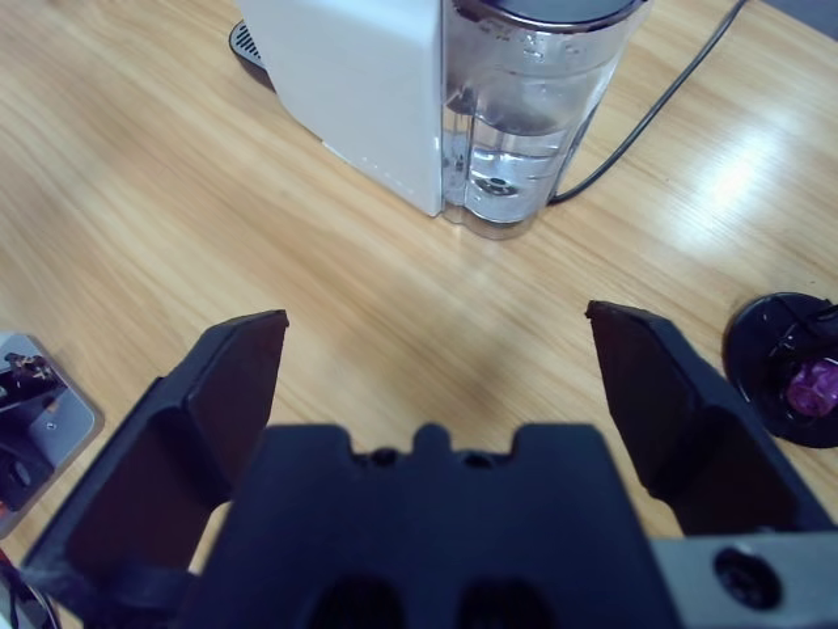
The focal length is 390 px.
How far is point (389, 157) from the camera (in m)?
0.284
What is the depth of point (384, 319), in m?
0.293
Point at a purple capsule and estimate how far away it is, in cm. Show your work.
Location: (815, 383)
Edges: (811, 363), (811, 417)
Size in pixels = 417 - 363 = 54 px
Physical size ≈ 3.4 cm
Depth = focal length × physical size / size in pixels = 390 × 3.4 / 54 = 24.6 cm
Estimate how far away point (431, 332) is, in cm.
29.0
